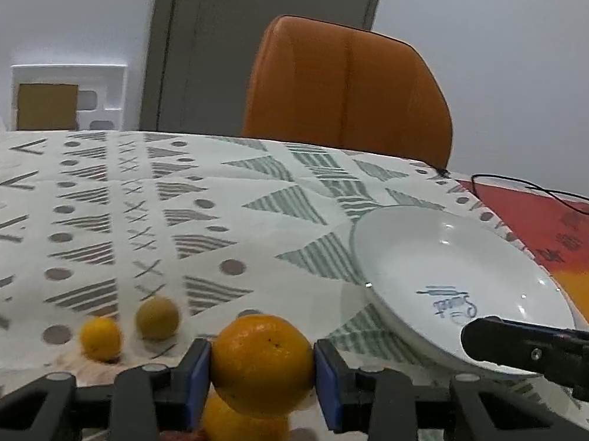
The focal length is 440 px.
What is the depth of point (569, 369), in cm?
11.7
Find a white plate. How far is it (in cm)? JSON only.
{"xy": [436, 270], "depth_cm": 36.5}
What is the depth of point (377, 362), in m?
0.268
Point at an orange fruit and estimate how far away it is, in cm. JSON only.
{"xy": [260, 361], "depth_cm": 13.1}
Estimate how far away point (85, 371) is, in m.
0.205
